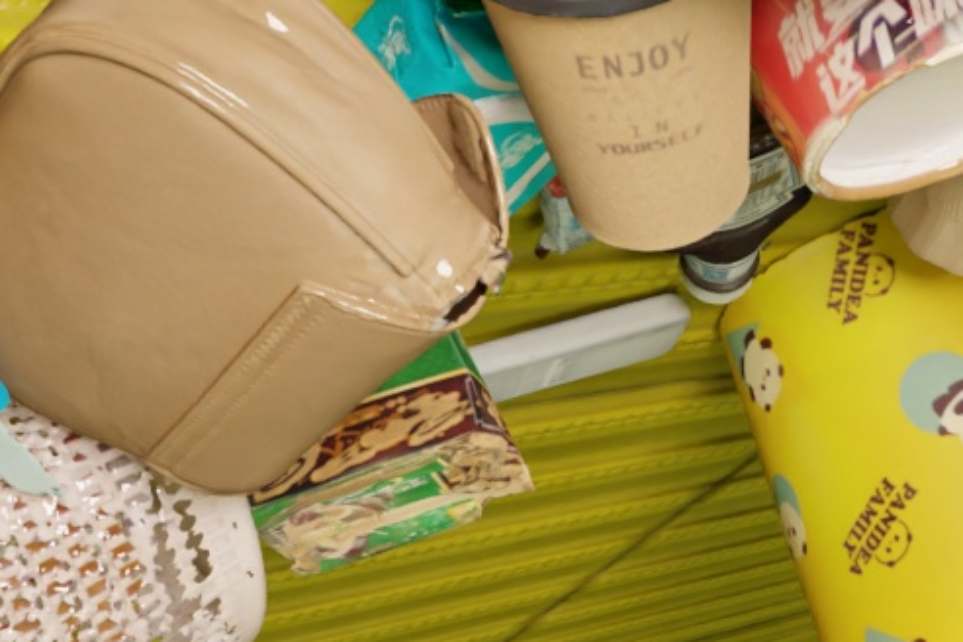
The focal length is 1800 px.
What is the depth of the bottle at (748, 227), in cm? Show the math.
Edge pixels: (782, 144), (698, 301)
Actual size ≈ 7.9 cm
Size in the image = sqrt((782 - 698)^2 + (301 - 144)^2) = 178 px
Depth = focal length * actual size / size in the image = 1800 * 7.9 / 178 = 79.9 cm
